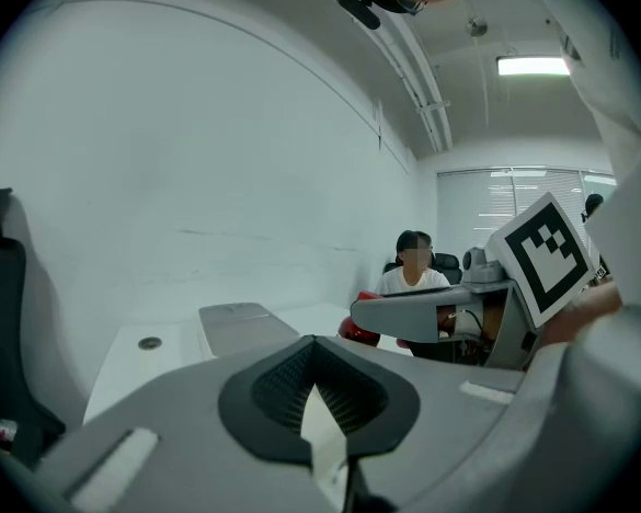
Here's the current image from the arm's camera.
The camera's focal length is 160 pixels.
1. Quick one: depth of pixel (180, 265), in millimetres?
442 millimetres.
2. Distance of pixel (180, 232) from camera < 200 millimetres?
No.
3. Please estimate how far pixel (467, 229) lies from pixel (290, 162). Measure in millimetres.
2417 millimetres.
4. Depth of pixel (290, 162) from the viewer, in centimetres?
71.0 centimetres.
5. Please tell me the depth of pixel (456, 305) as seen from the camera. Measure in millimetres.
94 millimetres.
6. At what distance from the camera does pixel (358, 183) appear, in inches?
43.8 inches.
